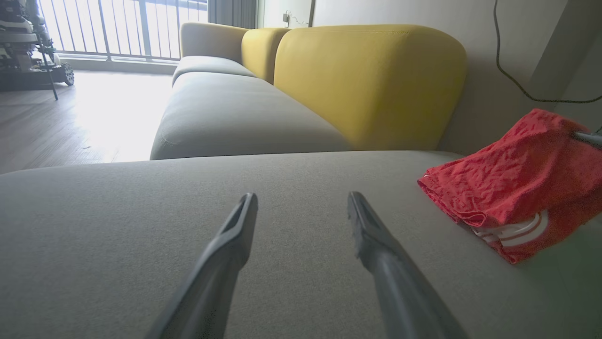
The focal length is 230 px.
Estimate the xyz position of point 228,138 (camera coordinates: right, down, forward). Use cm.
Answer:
(-18.6, -6.2, 59.9)

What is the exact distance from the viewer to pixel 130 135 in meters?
1.277

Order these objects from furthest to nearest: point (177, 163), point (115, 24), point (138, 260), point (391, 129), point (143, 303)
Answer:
point (115, 24) > point (391, 129) > point (177, 163) > point (138, 260) > point (143, 303)

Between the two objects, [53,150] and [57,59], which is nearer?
[53,150]

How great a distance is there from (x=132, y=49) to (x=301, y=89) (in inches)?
112.75

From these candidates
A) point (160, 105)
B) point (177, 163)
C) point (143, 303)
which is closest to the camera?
point (143, 303)

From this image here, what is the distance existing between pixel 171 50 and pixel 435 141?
3.349m

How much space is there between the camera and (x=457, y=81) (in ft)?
2.256

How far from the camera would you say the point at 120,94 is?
1.895 metres

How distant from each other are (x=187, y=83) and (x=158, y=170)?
828mm

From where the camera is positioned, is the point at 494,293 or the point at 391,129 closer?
the point at 494,293

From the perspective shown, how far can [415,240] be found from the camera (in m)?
0.277

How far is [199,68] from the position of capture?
4.801 feet

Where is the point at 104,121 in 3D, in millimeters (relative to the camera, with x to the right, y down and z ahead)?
(-1221, -253, 1391)

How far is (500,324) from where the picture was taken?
0.671 feet

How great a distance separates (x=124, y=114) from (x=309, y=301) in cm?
185.0

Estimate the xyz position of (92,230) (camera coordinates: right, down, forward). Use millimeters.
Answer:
(-216, 72, 230)

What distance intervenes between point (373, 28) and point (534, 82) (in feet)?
1.550

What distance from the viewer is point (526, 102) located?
23.90 inches

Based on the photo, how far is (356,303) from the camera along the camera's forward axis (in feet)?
0.664

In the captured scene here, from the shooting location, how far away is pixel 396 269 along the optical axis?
2.59 inches

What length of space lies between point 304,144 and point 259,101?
288 mm

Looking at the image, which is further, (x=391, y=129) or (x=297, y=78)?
(x=297, y=78)
